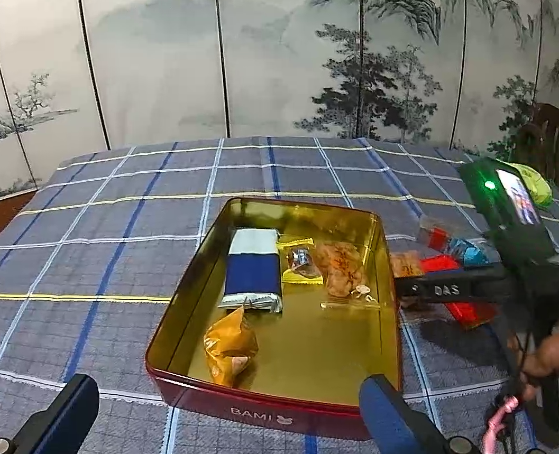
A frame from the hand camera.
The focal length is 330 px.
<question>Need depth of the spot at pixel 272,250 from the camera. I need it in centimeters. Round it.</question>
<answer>around 35cm</answer>
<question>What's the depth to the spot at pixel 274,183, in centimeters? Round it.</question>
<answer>around 52cm</answer>
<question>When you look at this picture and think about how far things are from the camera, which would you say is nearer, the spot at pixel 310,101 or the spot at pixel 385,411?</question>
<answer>the spot at pixel 385,411</answer>
